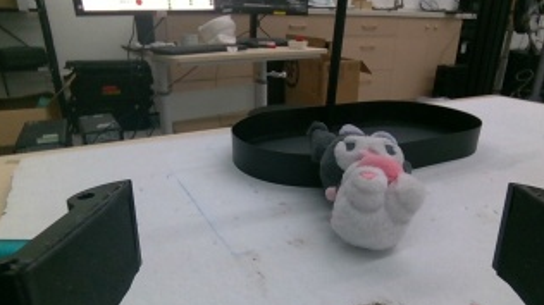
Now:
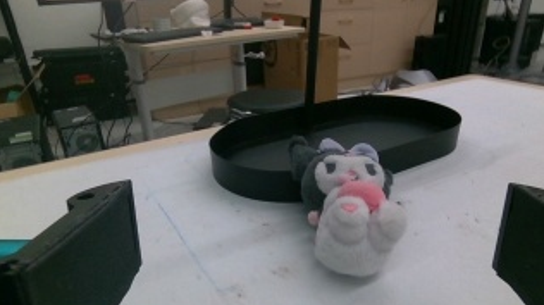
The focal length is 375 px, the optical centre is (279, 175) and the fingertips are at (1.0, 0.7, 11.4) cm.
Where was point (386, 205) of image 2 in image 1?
[405, 177]
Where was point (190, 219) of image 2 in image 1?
[209, 195]
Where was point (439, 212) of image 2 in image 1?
[457, 203]
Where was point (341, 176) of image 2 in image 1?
[361, 152]
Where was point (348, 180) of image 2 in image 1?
[367, 154]
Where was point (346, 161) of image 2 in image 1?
[366, 140]
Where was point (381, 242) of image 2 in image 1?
[398, 211]
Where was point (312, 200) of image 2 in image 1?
[330, 178]
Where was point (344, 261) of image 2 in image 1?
[360, 229]
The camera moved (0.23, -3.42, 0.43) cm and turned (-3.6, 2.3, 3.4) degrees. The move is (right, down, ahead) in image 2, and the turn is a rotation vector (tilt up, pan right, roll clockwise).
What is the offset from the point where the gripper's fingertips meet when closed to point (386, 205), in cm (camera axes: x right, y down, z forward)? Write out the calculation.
Match in image 1: (405, 177)
Lens distortion: small
Without the rotation = (405, 177) rotated by (3.6, -2.3, -3.4) degrees = (388, 147)
Parallax in y = 147 − 205 = -58 px
Pixels from centre = 147 − 175 = -28 px
Depth = (focal length × move down − pixels from centre × move ahead) ÷ parallax = (375 × (-3.42) − (-28) × 0.43) ÷ (-58) = (-1282.5 − (-12.04)) ÷ (-58) = -1270.46 ÷ (-58) = 21.9 cm
Right of the camera = (x − centre x) × depth ÷ focal length = (386 − 279) × 21.9 ÷ 375 = 6.2 cm
Down from the camera = (y − centre y) × depth ÷ focal length = (205 − 175) × 21.9 ÷ 375 = 1.8 cm
Offset = (right, down, depth) − fingertips = (6.2, 1.8, 21.9) − (1.0, 0.7, 11.4) = (5.2, 1.1, 10.5) cm
If I closed now, would that point be between the fingertips? no
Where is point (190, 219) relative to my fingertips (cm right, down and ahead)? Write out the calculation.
Match in image 1: (209, 195)
Lens distortion: small
Without the rotation = (209, 195) rotated by (3.6, -2.3, -3.4) degrees = (194, 176)
Parallax in y = 176 − 219 = -43 px
Pixels from centre = 176 − 175 = 1 px
Depth = (focal length × move down − pixels from centre × move ahead) ÷ parallax = (375 × (-3.42) − 1 × 0.43) ÷ (-43) = (-1282.5 − 0.43) ÷ (-43) = -1282.93 ÷ (-43) = 29.8 cm
Right of the camera = (x − centre x) × depth ÷ focal length = (190 − 279) × 29.8 ÷ 375 = -7.1 cm
Down from the camera = (y − centre y) × depth ÷ focal length = (219 − 175) × 29.8 ÷ 375 = 3.5 cm
Offset = (right, down, depth) − fingertips = (-7.1, 3.5, 29.8) − (1.0, 0.7, 11.4) = (-8.1, 2.8, 18.4) cm
If I closed now, would that point be between the fingertips? no
